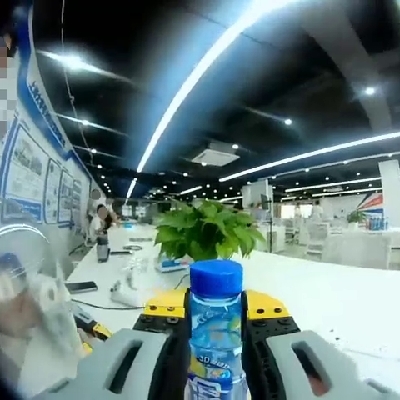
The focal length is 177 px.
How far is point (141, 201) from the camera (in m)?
5.05
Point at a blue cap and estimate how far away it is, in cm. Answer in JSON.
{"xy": [215, 278], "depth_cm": 10.4}
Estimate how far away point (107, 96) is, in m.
2.10
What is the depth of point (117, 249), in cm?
112.6
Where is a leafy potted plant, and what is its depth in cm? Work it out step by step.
Location: (206, 231)
Edge pixels: (155, 233), (256, 225)
Size in pixels = sqrt((256 - 155)**2 + (233 - 225)**2) = 101 px
Real size ~ 32.8 cm
Depth = focal length * real size / size in pixels = 177 * 32.8 / 101 = 57.5 cm
